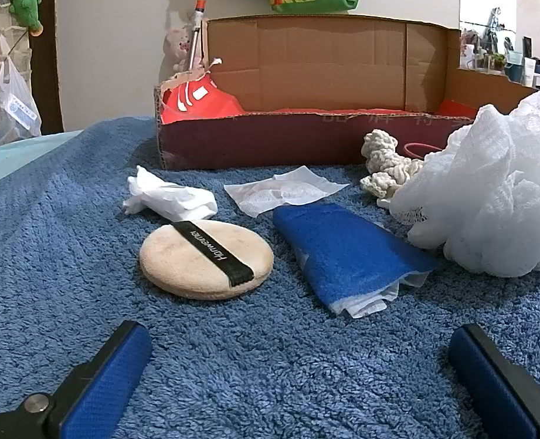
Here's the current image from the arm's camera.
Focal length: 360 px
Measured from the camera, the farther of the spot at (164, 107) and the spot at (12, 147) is the spot at (12, 147).
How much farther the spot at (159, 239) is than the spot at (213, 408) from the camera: 6.1 cm.
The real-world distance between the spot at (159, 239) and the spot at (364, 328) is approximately 8.8 cm.
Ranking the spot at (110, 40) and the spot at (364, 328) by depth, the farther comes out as the spot at (110, 40).
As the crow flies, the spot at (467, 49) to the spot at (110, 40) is 148.9 cm.
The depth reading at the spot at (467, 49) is 121.9 cm.
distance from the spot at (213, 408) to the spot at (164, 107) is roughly 21.3 cm
